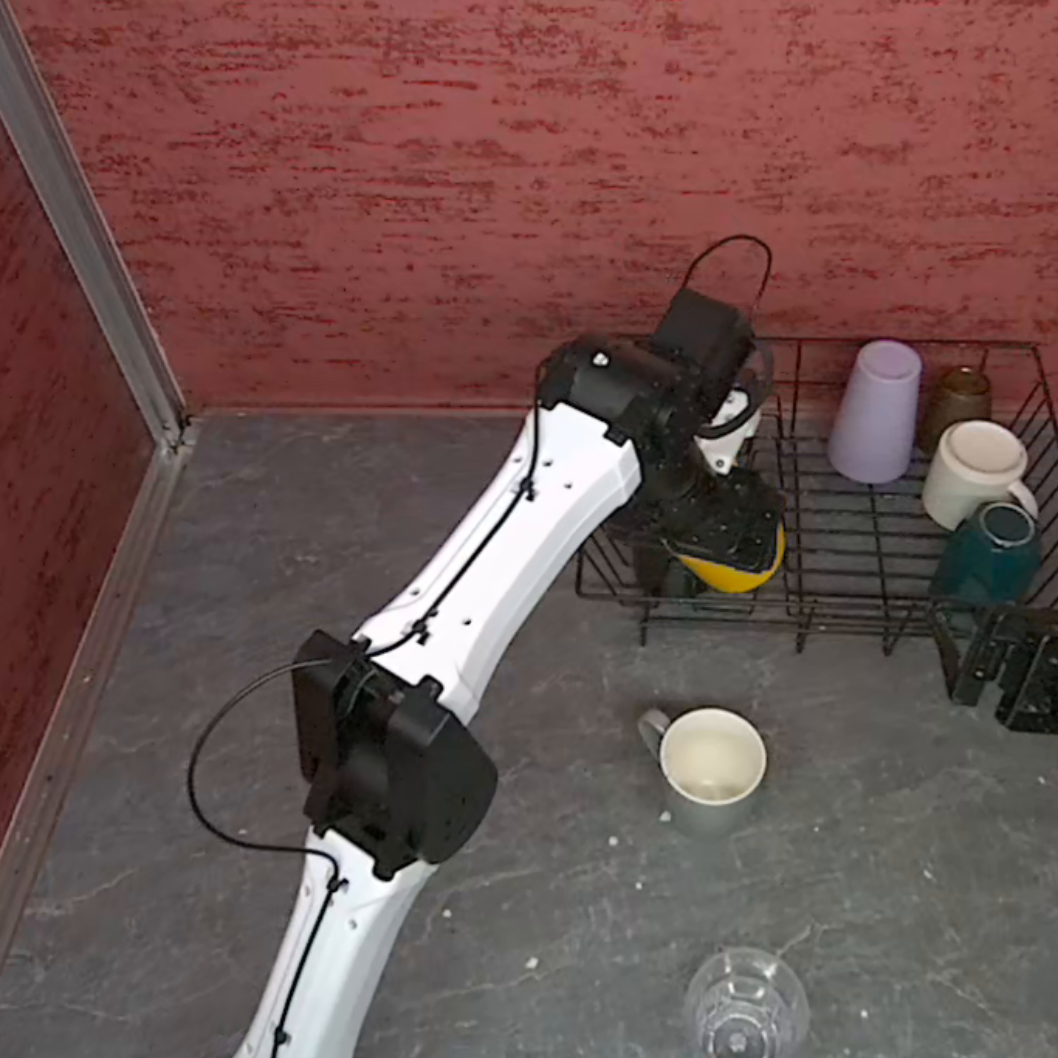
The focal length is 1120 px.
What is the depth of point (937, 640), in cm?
71.1
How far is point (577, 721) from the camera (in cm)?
100.6
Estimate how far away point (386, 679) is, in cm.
58.6
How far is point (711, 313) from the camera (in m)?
0.711
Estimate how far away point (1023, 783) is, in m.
0.972
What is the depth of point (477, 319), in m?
1.174
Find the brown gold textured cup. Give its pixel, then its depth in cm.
(964, 392), 112.9 cm
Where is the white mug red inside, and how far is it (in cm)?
(978, 463), 106.6 cm
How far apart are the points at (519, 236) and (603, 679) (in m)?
0.434
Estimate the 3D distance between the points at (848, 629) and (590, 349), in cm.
51.3
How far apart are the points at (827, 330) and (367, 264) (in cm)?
47.6
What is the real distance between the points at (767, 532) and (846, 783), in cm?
28.3
